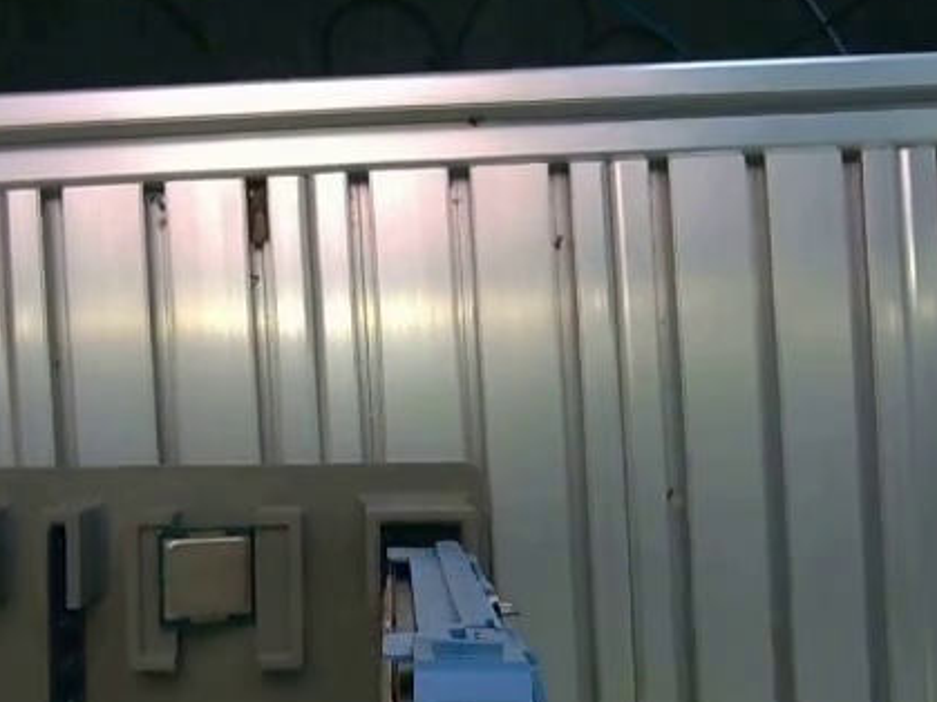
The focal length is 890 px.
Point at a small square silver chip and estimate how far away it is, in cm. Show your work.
Pixel: (209, 577)
Edge pixels: (162, 577), (251, 577)
Span in pixels = 251 - 162 = 89 px
Actual span ≈ 3.3 cm
Distance = focal length · actual span / span in pixels = 890 · 3.3 / 89 = 33.0 cm
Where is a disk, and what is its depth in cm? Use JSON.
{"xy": [461, 649], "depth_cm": 14.6}
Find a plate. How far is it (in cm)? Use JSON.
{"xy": [27, 506], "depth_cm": 33.6}
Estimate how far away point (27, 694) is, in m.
0.335
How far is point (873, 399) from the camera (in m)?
0.358
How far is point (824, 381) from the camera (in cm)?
35.6
